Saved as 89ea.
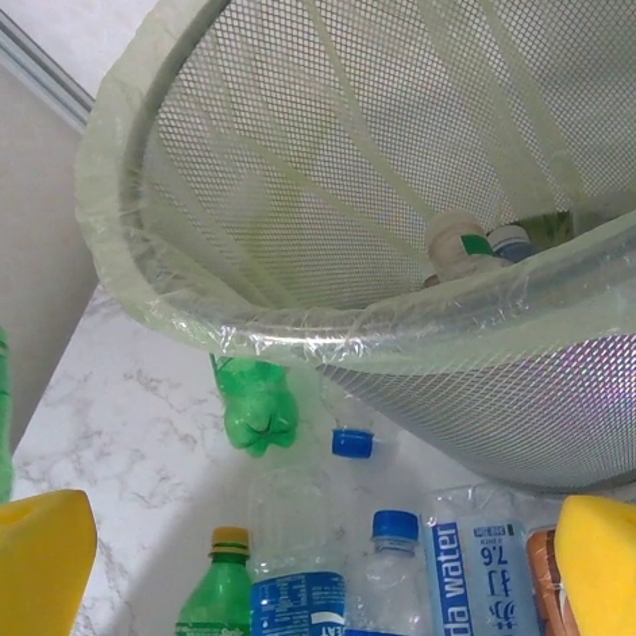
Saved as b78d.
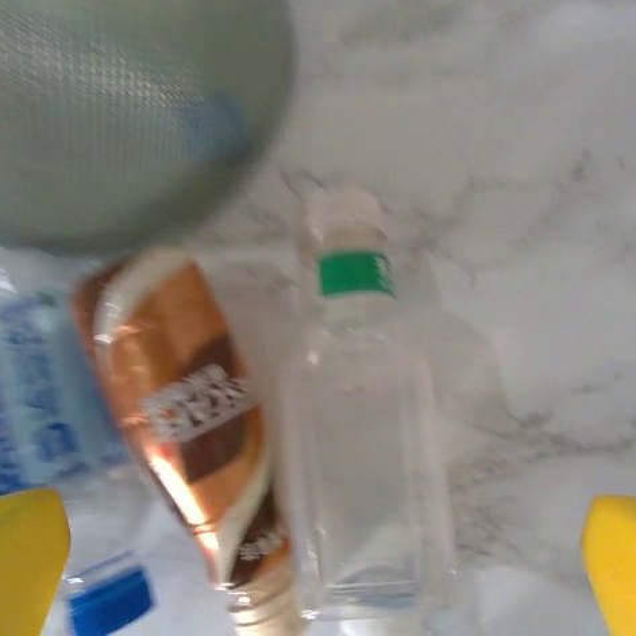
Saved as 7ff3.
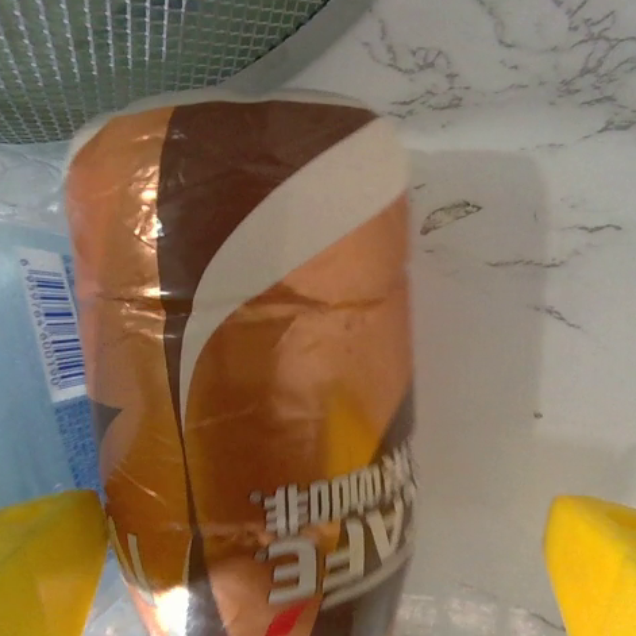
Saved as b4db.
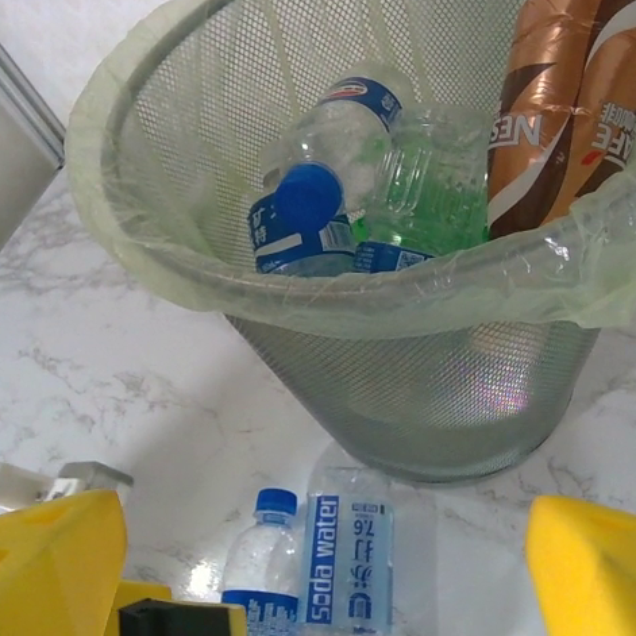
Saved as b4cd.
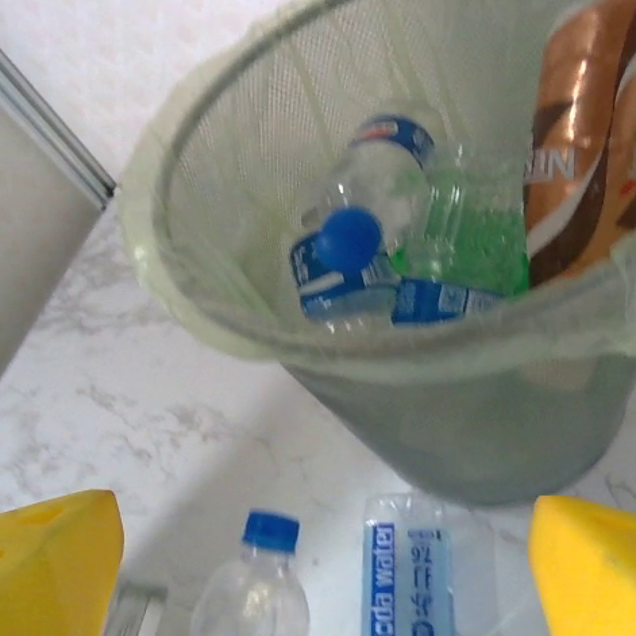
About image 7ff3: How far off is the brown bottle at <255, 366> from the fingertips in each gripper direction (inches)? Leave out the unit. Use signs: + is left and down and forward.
[0.4, -1.4, -0.2]

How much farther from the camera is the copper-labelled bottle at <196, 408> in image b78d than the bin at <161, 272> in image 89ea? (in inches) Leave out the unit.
1.3

